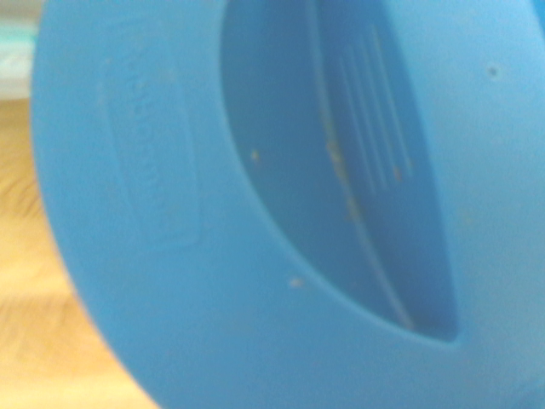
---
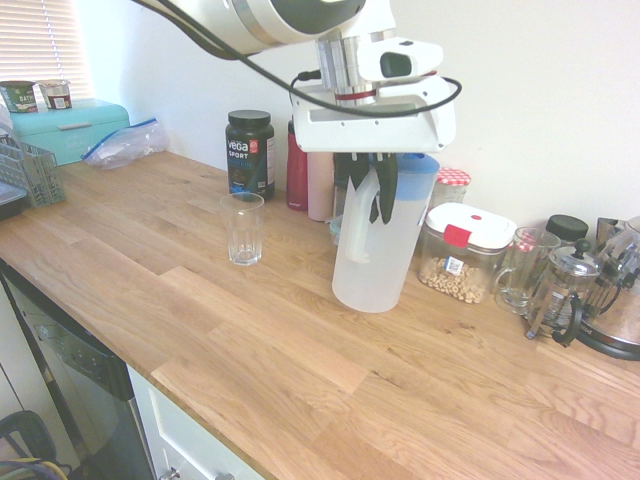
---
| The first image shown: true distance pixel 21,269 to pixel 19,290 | 0.5 in |
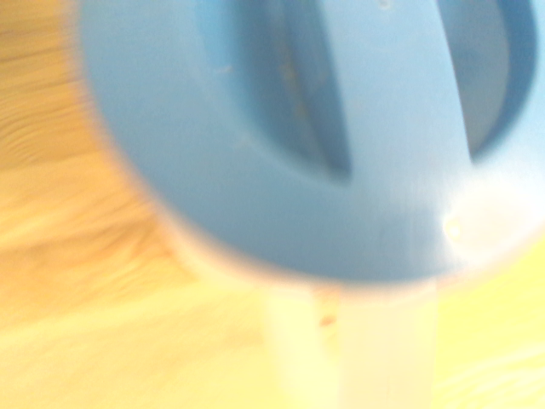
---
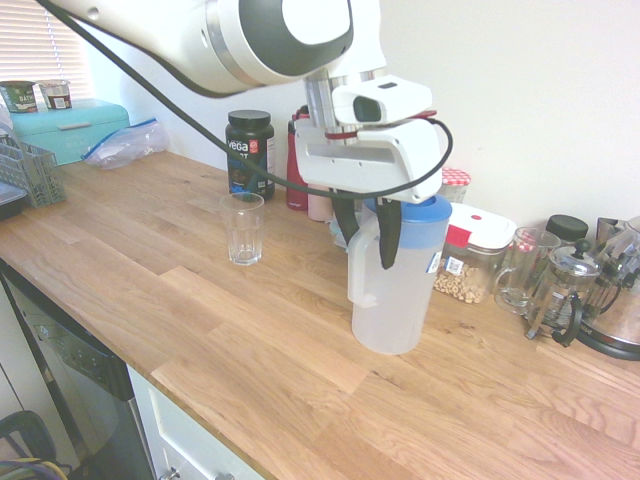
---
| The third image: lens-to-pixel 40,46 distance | 13.5 in |
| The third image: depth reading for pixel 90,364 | 12.7 in |
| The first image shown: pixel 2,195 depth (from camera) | 13.6 in |
